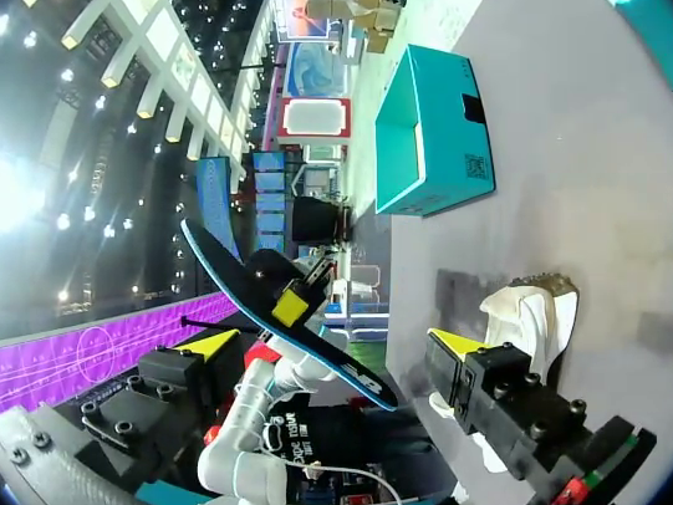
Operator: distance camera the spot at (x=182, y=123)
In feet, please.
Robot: The camera's distance to the spot at (x=182, y=123) comes out to 18.7 ft.
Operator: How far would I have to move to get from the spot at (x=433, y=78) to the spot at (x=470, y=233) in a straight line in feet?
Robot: A straight line from the spot at (x=433, y=78) to the spot at (x=470, y=233) would be 1.0 ft long.
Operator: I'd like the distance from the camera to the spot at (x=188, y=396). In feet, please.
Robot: Relative to the camera, the spot at (x=188, y=396) sits at a depth of 0.2 ft.
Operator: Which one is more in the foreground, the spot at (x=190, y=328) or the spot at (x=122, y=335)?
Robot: Between the spot at (x=190, y=328) and the spot at (x=122, y=335), the lens is nearest to the spot at (x=122, y=335).
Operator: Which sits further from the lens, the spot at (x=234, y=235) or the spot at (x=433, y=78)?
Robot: Comparing the spot at (x=234, y=235) and the spot at (x=433, y=78), the more distant object is the spot at (x=234, y=235).
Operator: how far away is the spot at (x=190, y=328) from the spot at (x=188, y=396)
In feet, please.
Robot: Straight-line distance, the spot at (x=188, y=396) to the spot at (x=190, y=328): 29.2 ft.
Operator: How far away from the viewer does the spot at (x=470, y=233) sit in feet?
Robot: The distance between the lens and the spot at (x=470, y=233) is 1.6 ft.
